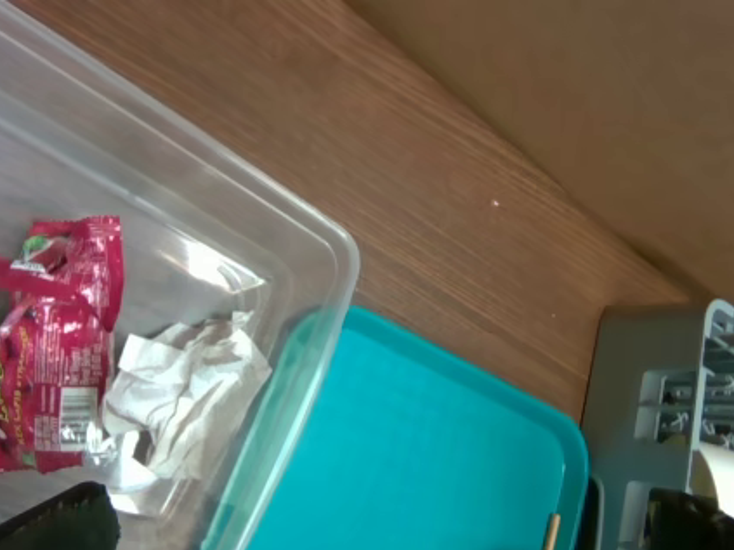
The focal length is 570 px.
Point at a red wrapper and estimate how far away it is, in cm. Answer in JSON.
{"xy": [45, 372], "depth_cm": 28.6}
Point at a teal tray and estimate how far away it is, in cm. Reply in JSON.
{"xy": [439, 462], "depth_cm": 43.0}
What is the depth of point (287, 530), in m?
0.36
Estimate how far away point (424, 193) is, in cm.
45.4
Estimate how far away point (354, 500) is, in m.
0.39
